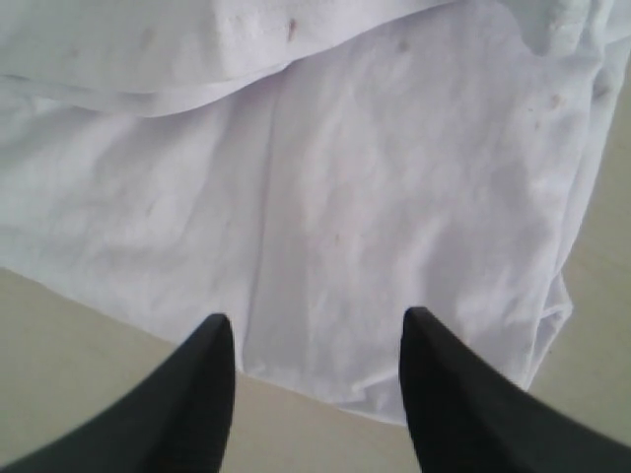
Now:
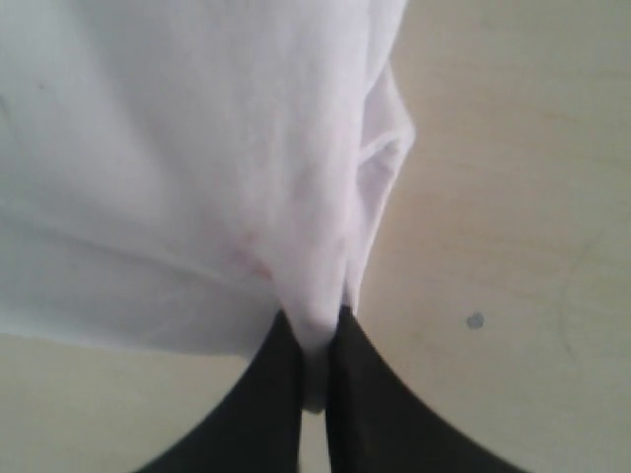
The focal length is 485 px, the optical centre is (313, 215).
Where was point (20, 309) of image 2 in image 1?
out of view
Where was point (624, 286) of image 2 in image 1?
out of view
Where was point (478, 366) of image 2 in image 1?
out of view
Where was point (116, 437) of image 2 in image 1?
out of view
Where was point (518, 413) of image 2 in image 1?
out of view
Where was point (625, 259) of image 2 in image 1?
out of view
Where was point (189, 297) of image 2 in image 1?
out of view
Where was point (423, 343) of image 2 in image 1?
out of view
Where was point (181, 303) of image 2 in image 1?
out of view
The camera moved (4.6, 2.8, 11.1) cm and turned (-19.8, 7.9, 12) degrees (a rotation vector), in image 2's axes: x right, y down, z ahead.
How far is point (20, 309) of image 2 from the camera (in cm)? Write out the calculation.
Same point in image 1: out of view, so can't triangulate
Depth by eye ≈ 13.7 cm
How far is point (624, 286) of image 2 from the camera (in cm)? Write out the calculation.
Same point in image 1: out of view, so can't triangulate
Depth by eye ≈ 11.3 cm
